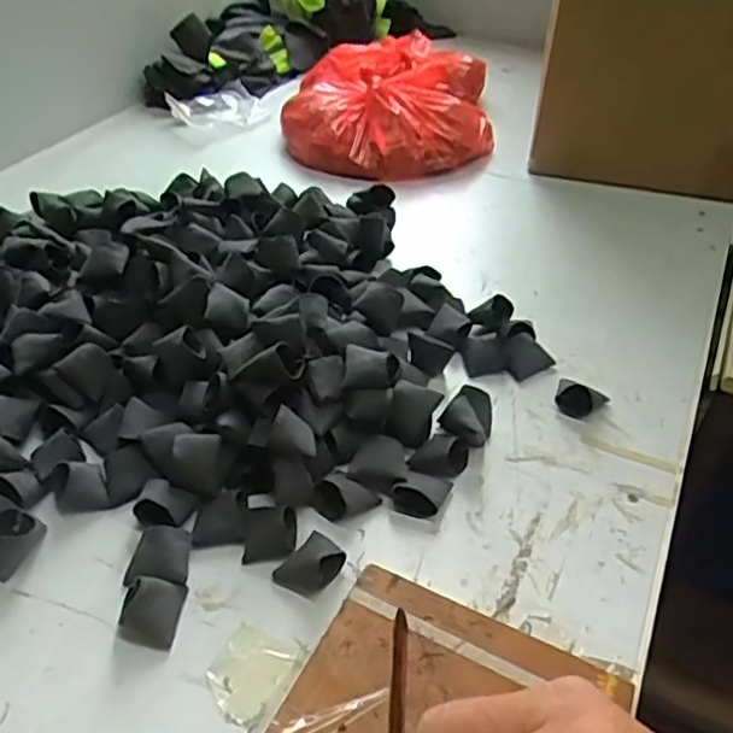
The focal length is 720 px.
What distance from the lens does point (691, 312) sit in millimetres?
859

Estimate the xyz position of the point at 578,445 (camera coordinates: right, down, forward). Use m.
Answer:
(0.173, 0.064, 0.590)

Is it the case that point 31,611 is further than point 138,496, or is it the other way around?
point 138,496

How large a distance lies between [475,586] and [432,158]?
62.7 centimetres

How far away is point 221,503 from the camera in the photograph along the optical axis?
0.513 metres

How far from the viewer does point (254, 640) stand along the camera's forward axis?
0.454 meters

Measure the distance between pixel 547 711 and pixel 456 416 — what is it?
0.357 m

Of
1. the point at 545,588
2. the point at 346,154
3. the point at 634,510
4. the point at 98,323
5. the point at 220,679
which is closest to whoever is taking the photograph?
the point at 220,679

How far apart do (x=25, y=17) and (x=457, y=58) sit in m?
0.637

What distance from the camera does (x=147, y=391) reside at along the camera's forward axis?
0.580 m

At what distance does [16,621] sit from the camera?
1.511 feet

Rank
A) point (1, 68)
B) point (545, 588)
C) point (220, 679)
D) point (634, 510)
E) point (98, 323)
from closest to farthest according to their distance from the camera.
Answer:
point (220, 679) → point (545, 588) → point (634, 510) → point (98, 323) → point (1, 68)

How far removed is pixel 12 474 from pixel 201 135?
0.659m

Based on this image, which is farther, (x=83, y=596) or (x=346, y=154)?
(x=346, y=154)

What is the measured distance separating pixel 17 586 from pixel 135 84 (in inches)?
33.96

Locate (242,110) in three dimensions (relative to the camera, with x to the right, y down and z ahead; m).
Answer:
(-0.183, -0.378, 1.066)

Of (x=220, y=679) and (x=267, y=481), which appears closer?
(x=220, y=679)

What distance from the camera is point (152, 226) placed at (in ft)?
2.363

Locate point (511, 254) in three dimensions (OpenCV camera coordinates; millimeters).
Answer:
(173, -133, 858)

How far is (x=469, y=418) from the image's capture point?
55.8 centimetres

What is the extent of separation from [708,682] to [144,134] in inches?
43.97

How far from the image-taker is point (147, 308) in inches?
25.33

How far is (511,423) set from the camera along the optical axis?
1.991 feet
